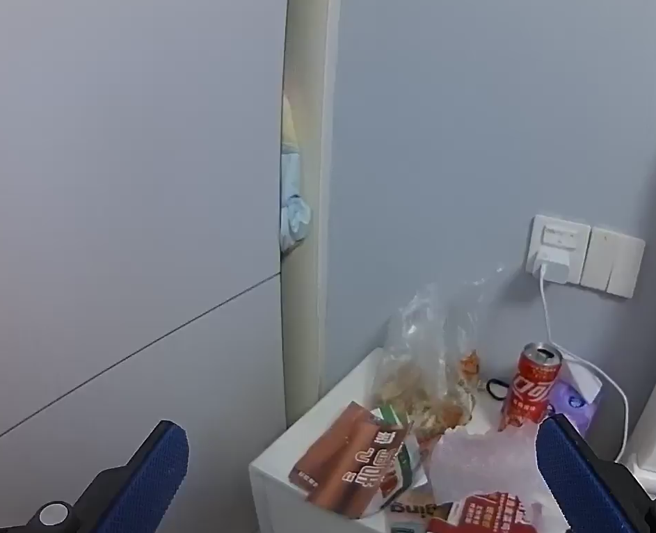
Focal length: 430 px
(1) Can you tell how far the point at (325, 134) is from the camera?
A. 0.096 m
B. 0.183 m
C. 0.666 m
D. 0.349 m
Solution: C.
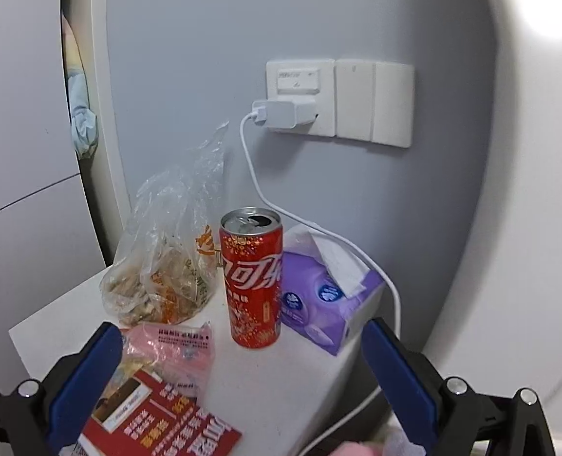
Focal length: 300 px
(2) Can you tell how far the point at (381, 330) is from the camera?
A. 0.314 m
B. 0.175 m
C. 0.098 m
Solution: C.
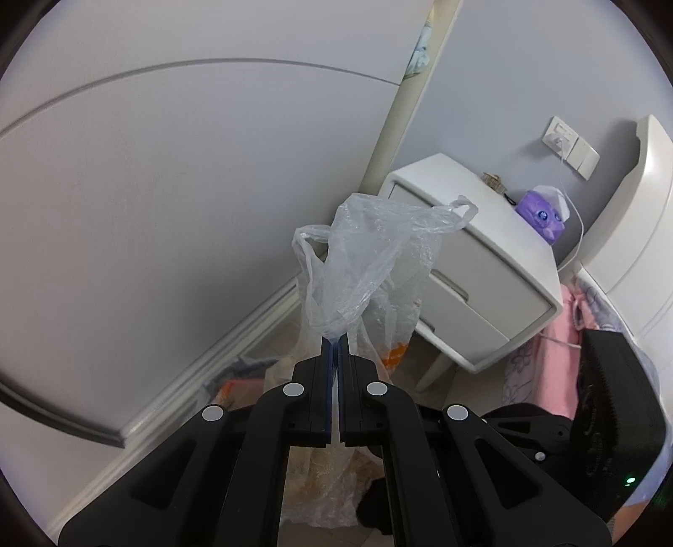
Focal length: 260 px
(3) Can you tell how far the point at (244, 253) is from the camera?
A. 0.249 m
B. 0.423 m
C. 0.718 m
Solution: B.
